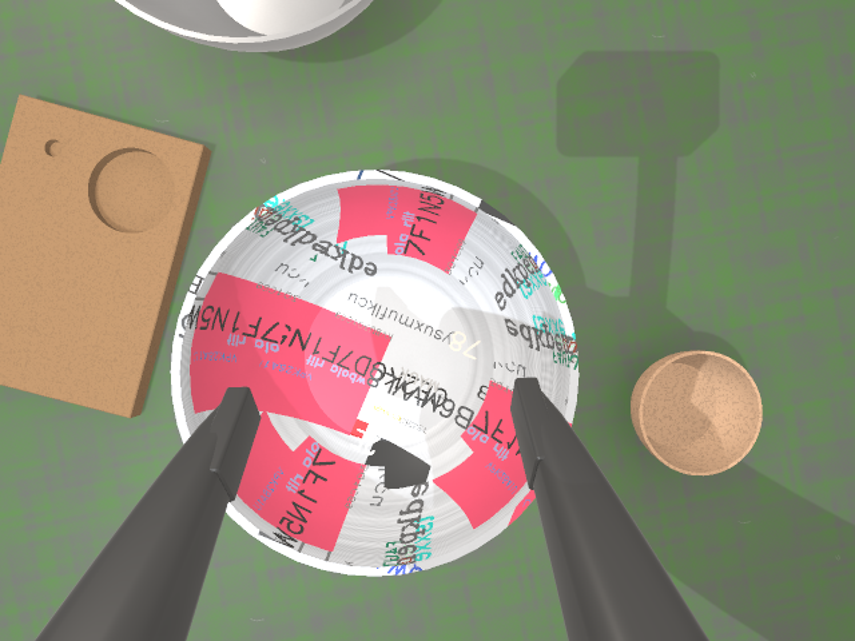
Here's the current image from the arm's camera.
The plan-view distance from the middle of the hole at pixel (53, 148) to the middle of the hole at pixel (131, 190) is 4.2 centimeters.
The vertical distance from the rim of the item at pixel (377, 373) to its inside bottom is 5.8 centimeters.
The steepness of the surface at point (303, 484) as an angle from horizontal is 59 degrees.
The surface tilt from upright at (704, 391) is 90 degrees.
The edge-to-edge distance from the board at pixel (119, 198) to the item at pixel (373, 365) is 5.1 centimeters.
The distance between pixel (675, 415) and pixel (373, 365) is 15.8 centimeters.
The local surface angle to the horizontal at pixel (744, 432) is 82 degrees.
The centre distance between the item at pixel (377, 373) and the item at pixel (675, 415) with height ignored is 15.0 centimeters.
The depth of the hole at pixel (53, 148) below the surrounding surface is 0.3 centimeters.
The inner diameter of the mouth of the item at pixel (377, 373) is 14.4 centimeters.
